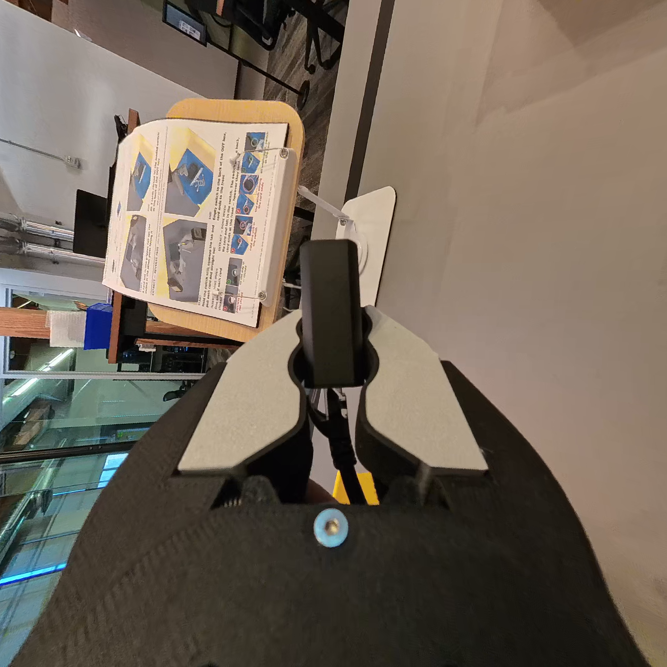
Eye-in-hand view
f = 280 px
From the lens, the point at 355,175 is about 545 mm away.
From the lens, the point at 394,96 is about 465 mm away.
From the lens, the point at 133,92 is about 3489 mm away.
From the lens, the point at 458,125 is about 350 mm away.
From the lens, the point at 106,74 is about 3342 mm away.
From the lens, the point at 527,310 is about 266 mm away.
